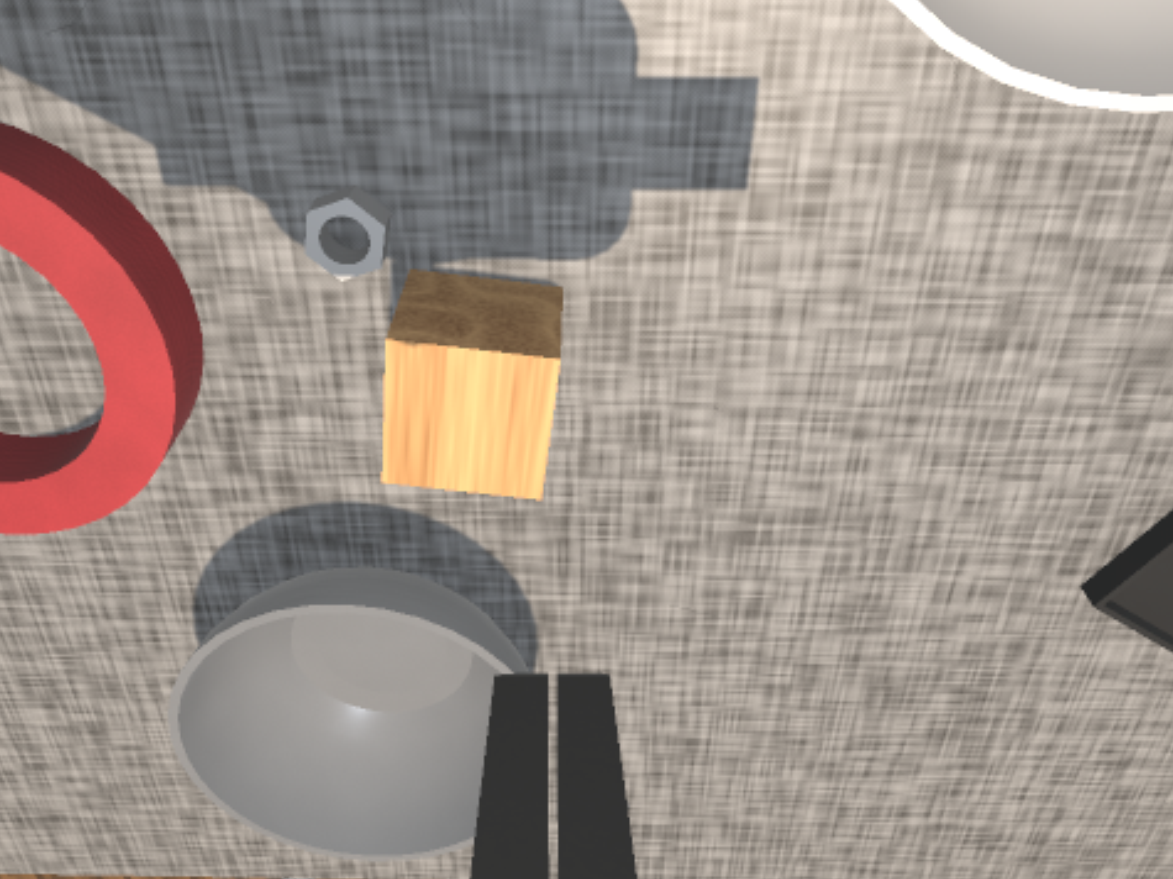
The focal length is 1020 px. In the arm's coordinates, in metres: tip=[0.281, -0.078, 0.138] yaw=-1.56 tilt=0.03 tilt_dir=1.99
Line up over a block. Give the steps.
Block: at (470, 383)
Spot straight below the gripper: (567, 218)
Offset right in the image ≈ -0.022 m
Offset up in the image ≈ -0.026 m
Image right, in the arm's axes = (cos(yaw), sin(yaw)) = (cos(-1.56), sin(-1.56)) = (0.011, -1.000)
Image up, in the arm's axes = (-sin(yaw), cos(yaw)) = (1.000, 0.011)
Move = offset right × image right + offset up × image up = -0.022 × (0.011, -1.000) + (-0.026) × (1.000, 0.011) = (-0.026, 0.022) m
New position = tip + move = (0.281, -0.078) + (-0.026, 0.022) = (0.255, -0.056) m
Length of the move = √((-0.026)² + 0.022²) = 0.034 m
Lined up before moving (within 0.02 m)? 0.034 ≥ 0.02, so no
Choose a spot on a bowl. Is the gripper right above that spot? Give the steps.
Bowl: at (346, 714)
Spot straight below the gripper: (567, 218)
Offset right in the image ≈ -0.076 m
Offset up in the image ≈ -0.177 m
Image right, in the arm's axes = (cos(yaw), sin(yaw)) = (cos(-1.56), sin(-1.56)) = (0.011, -1.000)
Image up, in the arm's axes = (-sin(yaw), cos(yaw)) = (1.000, 0.011)
Move = offset right × image right + offset up × image up = -0.076 × (0.011, -1.000) + (-0.177) × (1.000, 0.011) = (-0.178, 0.074) m
New position = tip + move = (0.281, -0.078) + (-0.178, 0.074) = (0.103, -0.004) m
Length of the move = √((-0.178)² + 0.074²) = 0.193 m
Lined up (within 0.02 m)? 0.193 ≥ 0.02, so no
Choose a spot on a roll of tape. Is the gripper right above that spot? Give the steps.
Roll of tape: at (35, 223)
Spot straight below the gripper: (567, 218)
Offset right in the image ≈ -0.124 m
Offset up in the image ≈ 0.006 m
Image right, in the arm's axes = (cos(yaw), sin(yaw)) = (cos(-1.56), sin(-1.56)) = (0.011, -1.000)
Image up, in the arm's axes = (-sin(yaw), cos(yaw)) = (1.000, 0.011)
Move = offset right × image right + offset up × image up = -0.124 × (0.011, -1.000) + 0.006 × (1.000, 0.011) = (0.005, 0.124) m
New position = tip + move = (0.281, -0.078) + (0.005, 0.124) = (0.286, 0.046) m
Length of the move = √(0.005² + 0.124²) = 0.124 m
Lined up (within 0.02 m)? 0.124 ≥ 0.02, so no
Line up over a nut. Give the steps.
Nut: at (332, 250)
Spot straight below the gripper: (567, 218)
Offset right in the image ≈ -0.060 m
Offset up in the image ≈ -0.007 m
Image right, in the arm's axes = (cos(yaw), sin(yaw)) = (cos(-1.56), sin(-1.56)) = (0.011, -1.000)
Image up, in the arm's axes = (-sin(yaw), cos(yaw)) = (1.000, 0.011)
Move = offset right × image right + offset up × image up = -0.060 × (0.011, -1.000) + (-0.007) × (1.000, 0.011) = (-0.008, 0.060) m
New position = tip + move = (0.281, -0.078) + (-0.008, 0.060) = (0.273, -0.018) m
Length of the move = √((-0.008)² + 0.060²) = 0.061 m
Lined up before moving (within 0.02 m)? 0.061 ≥ 0.02, so no
